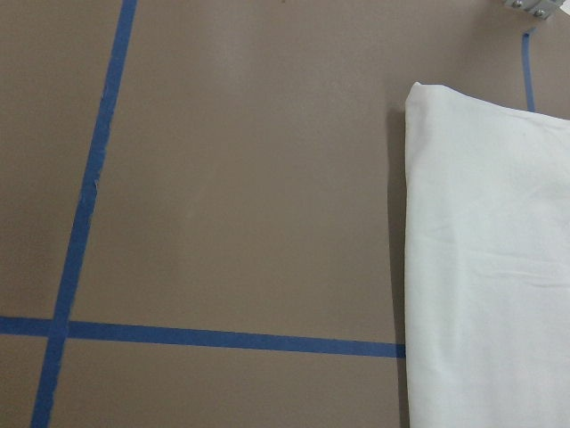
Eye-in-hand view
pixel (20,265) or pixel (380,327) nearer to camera pixel (20,265)
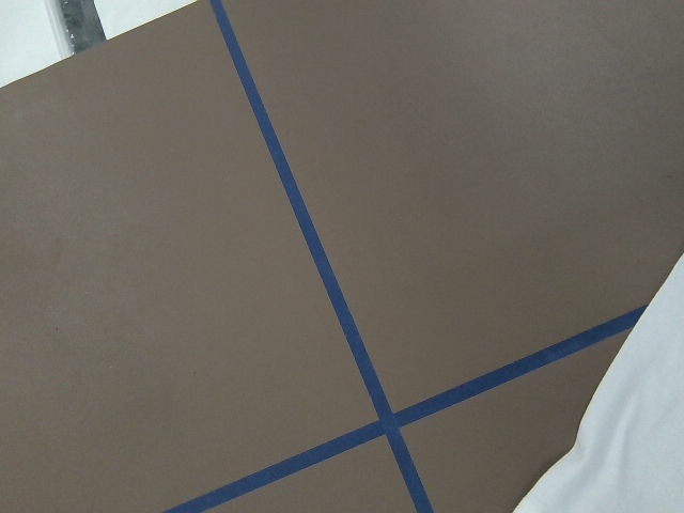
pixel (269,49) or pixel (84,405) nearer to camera pixel (84,405)
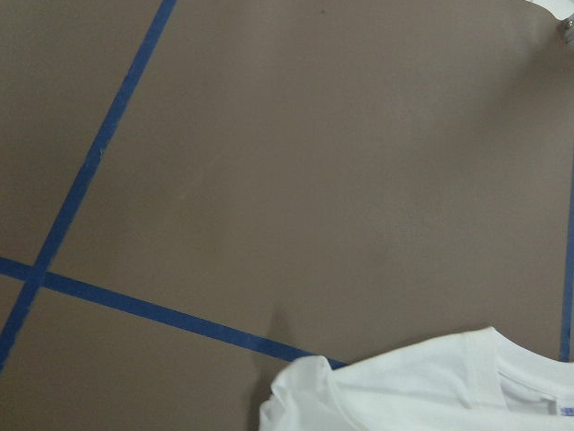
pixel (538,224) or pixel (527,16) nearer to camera pixel (538,224)
